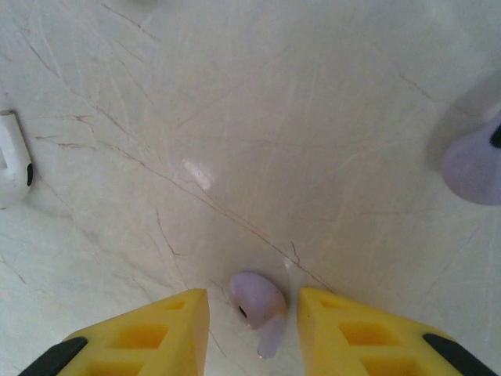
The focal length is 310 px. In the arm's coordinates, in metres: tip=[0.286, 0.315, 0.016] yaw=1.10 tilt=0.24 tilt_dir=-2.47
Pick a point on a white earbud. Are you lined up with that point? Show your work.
White earbud: pixel (14, 168)
Going straight down, the gripper lands at: (251, 305)
Gap right in the picture ~ -0.076 m
Gap up in the picture ~ 0.039 m
Picture right, in the arm's axes = (cos(yaw), sin(yaw)) = (cos(1.10), sin(1.10)) = (0.454, 0.891)
Picture up, in the arm's axes = (-sin(yaw), cos(yaw)) = (-0.891, 0.454)
Move = gap right * picture right + gap up * picture up = -0.076 * (0.454, 0.891) + 0.039 * (-0.891, 0.454) = (-0.069, -0.050) m
Target = tip + move = (0.286, 0.315) + (-0.069, -0.050) = (0.217, 0.265) m
Distance to move = sqrt((-0.069)**2 + (-0.050)**2) = 0.085 m
Lined up (within 0.02 m)? 0.085 >= 0.02, so no
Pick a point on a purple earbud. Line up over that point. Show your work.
Purple earbud: pixel (257, 299)
Going straight down, the gripper lands at: (251, 305)
Gap right in the picture ~ 0.003 m
Gap up in the picture ~ 0.005 m
Picture right, in the arm's axes = (cos(yaw), sin(yaw)) = (cos(1.10), sin(1.10)) = (0.454, 0.891)
Picture up, in the arm's axes = (-sin(yaw), cos(yaw)) = (-0.891, 0.454)
Move = gap right * picture right + gap up * picture up = 0.003 * (0.454, 0.891) + 0.005 * (-0.891, 0.454) = (-0.003, 0.005) m
Target = tip + move = (0.286, 0.315) + (-0.003, 0.005) = (0.283, 0.320) m
Distance to move = sqrt((-0.003)**2 + 0.005**2) = 0.006 m
Lined up before moving (within 0.02 m)? 0.006 < 0.02, so yes
